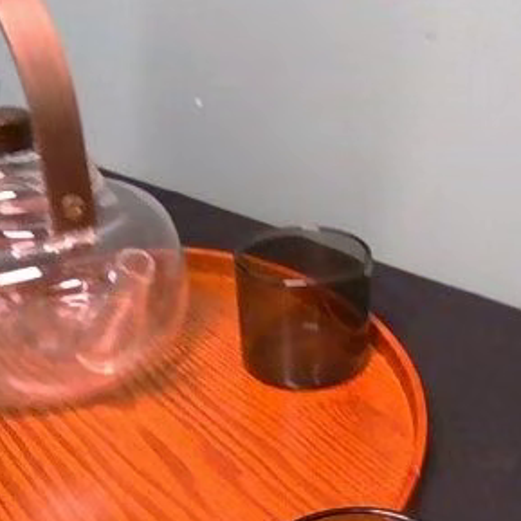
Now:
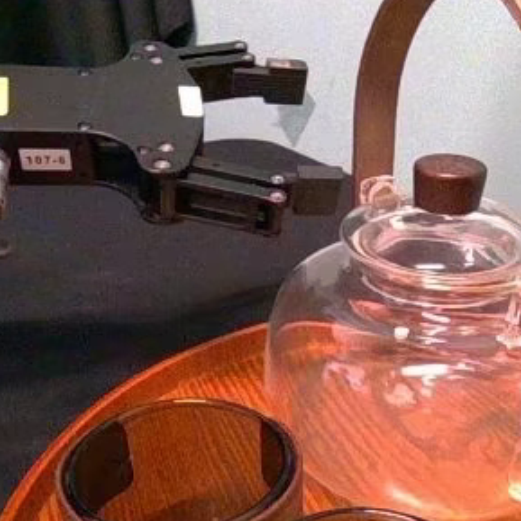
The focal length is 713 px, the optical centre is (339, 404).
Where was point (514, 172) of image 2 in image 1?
[172, 135]
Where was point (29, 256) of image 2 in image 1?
out of view
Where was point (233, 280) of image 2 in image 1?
out of view
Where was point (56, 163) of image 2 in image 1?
out of view
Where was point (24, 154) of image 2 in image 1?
out of view
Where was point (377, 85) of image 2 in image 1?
out of view
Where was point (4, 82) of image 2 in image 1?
out of view
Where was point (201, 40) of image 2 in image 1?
out of view
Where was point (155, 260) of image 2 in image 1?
out of view
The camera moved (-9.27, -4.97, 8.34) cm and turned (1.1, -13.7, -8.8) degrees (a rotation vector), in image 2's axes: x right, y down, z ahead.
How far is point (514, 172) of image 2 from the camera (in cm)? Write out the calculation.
Match in image 1: (172, 135)
Lens distortion: small
Without the rotation = (172, 135) rotated by (-1.1, 13.7, 8.8) degrees = (386, 147)
Shift in x = 386 − 514 = -128 px
Pixels from centre = 386 − 339 = 47 px
Depth = (focal length × move right − pixels from centre × move ahead) / shift = (713 × (-9.27) − 47 × 8.34) / (-128) = (-6609.51 − 391.98) / (-128) = -7001.49 / (-128) = 54.7 cm
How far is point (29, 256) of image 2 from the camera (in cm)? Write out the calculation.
Match in image 1: out of view, so can't triangulate
Depth ≈ 50.6 cm
